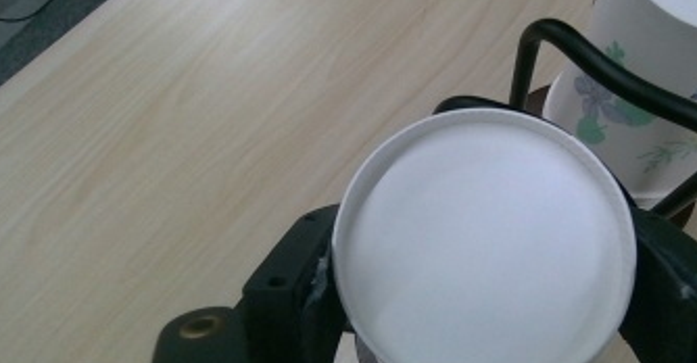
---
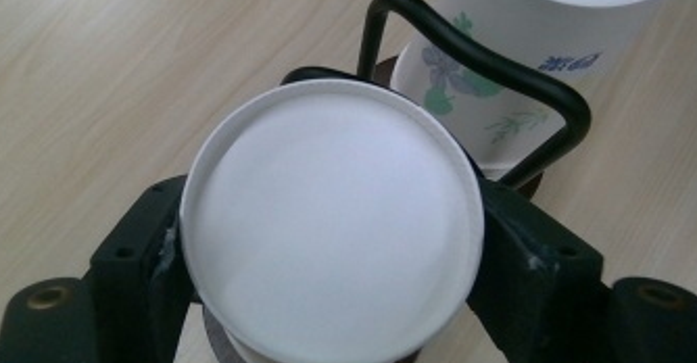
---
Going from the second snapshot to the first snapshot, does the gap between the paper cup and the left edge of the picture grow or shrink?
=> Grow.
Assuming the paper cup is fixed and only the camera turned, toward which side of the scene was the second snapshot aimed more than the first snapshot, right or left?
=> Right.
